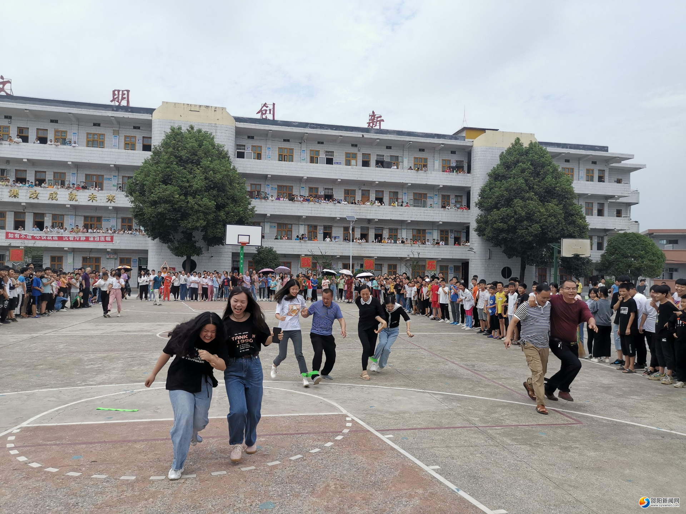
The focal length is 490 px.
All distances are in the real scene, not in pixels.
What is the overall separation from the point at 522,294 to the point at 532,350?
637cm

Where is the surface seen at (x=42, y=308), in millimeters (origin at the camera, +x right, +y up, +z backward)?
(-11110, -1897, -18062)

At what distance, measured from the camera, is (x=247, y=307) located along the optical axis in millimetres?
5086

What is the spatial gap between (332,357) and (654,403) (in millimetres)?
5150

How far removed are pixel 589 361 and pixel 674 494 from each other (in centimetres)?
771

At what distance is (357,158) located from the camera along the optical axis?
143ft

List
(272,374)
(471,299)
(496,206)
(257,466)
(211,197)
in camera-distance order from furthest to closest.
(496,206) → (211,197) → (471,299) → (272,374) → (257,466)

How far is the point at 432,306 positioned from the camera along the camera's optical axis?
20594 millimetres

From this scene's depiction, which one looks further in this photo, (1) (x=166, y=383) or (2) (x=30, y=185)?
(2) (x=30, y=185)

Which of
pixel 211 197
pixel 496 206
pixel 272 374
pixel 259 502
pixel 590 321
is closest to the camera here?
pixel 259 502

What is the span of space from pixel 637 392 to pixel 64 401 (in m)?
9.11

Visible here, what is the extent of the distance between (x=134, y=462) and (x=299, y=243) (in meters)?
36.4

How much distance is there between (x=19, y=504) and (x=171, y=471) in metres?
1.14

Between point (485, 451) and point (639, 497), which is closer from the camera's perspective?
point (639, 497)

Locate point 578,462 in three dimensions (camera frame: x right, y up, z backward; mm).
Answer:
(2413, -2106, -4992)

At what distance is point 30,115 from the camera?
37656 millimetres

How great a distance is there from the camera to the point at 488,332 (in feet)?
51.3

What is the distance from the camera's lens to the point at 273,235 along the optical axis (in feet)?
136

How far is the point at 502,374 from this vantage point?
9.57 metres

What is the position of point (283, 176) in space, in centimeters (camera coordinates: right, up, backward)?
(-503, 680, -4103)

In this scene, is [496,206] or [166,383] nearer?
[166,383]

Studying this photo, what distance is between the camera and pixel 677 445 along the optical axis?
18.6ft

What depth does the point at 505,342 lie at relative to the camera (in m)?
7.05
